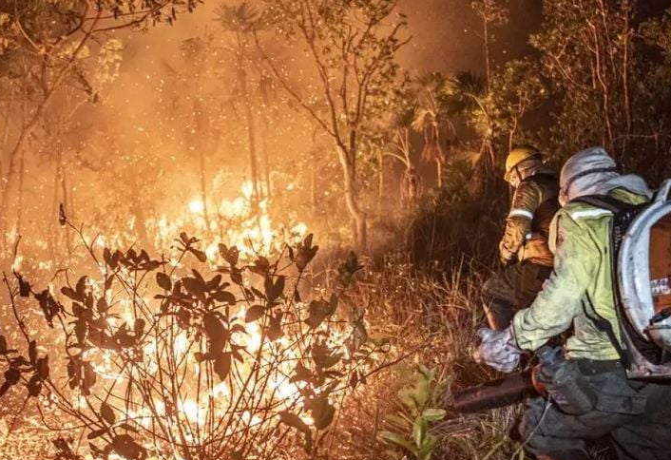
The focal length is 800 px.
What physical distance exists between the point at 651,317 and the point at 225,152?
122 ft

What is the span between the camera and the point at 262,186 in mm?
37710

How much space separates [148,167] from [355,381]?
101 feet

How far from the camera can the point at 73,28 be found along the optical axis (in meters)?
12.7

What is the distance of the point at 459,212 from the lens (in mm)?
16486

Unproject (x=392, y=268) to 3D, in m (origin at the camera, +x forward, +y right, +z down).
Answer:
(7.28, 0.52, 0.35)

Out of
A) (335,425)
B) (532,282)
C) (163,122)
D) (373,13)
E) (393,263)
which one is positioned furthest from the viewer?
(163,122)

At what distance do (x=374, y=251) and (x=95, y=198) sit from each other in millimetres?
17509

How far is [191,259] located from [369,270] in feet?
10.9

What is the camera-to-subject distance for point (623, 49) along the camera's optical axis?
64.5 ft

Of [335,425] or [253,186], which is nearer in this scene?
[335,425]

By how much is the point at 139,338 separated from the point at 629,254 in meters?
2.21

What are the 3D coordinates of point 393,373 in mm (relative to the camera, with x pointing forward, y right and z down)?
(5018, 370, 911)

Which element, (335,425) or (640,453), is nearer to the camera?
(640,453)

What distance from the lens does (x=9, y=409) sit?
620cm

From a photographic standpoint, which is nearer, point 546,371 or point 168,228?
point 546,371

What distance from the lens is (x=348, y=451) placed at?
14.6 ft

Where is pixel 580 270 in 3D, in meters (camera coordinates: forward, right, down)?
(3.01, 0.93, 0.15)

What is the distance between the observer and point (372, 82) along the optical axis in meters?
18.8

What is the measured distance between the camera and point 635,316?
282 cm

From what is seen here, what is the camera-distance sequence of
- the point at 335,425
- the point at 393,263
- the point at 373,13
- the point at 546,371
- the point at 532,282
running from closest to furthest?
the point at 546,371 → the point at 335,425 → the point at 532,282 → the point at 393,263 → the point at 373,13

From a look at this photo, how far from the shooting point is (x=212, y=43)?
109 ft

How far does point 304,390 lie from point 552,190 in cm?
309
